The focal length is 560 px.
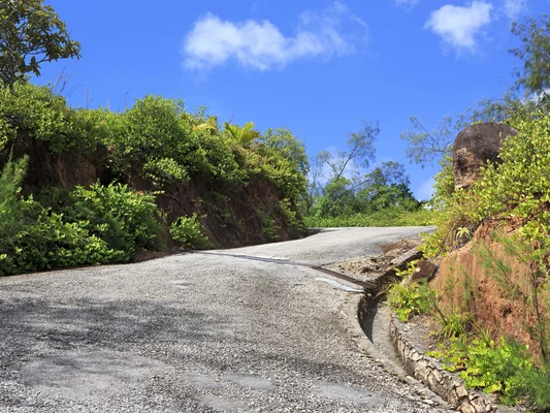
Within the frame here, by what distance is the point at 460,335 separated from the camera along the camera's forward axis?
233 inches

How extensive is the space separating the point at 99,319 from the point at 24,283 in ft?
8.24

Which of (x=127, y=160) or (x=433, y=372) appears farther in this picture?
(x=127, y=160)

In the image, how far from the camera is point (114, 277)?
886 centimetres

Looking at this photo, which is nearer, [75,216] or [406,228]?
[75,216]

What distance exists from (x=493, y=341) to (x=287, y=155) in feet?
86.7

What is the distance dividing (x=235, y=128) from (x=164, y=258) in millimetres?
13388

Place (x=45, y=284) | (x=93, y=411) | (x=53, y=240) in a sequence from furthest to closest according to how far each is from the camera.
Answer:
(x=53, y=240) > (x=45, y=284) > (x=93, y=411)

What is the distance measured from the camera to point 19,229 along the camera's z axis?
9.77 m

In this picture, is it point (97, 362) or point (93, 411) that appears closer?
point (93, 411)

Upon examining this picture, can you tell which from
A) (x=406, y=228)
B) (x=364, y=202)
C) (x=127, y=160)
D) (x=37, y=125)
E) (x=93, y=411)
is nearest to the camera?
(x=93, y=411)

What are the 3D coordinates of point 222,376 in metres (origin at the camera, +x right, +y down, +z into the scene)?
(-0.44, 1.42, 4.70)

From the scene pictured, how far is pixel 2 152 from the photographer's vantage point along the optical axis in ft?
37.4

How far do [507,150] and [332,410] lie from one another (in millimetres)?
5195

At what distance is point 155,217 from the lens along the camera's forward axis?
14.3 m

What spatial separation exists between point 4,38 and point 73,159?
17.6ft

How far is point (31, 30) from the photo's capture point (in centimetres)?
1585

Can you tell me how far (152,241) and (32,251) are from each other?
3.11 metres

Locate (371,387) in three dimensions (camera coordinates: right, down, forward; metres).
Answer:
(0.86, 1.60, 5.01)

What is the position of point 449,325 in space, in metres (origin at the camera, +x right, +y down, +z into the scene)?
(1.87, 1.28, 6.10)

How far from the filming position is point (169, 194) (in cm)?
1561

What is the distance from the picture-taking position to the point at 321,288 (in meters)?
8.97

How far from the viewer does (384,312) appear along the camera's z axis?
28.2ft
